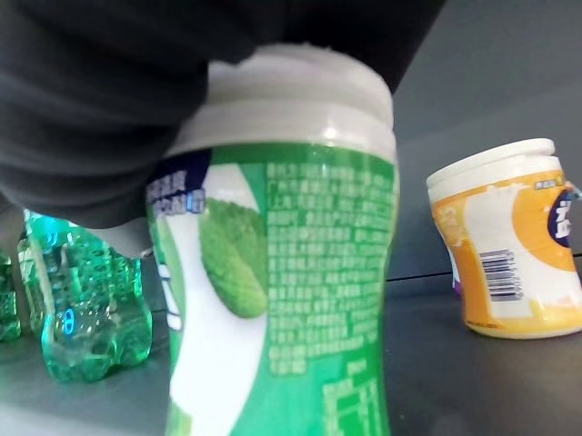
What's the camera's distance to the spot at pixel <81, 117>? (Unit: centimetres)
4.7 cm
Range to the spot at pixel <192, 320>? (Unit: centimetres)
6.2 cm
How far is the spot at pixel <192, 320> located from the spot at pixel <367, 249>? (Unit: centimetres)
4.1 cm
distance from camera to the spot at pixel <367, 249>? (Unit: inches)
2.5 in
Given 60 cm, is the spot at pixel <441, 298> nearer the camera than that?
Yes
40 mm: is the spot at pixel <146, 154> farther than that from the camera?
Yes
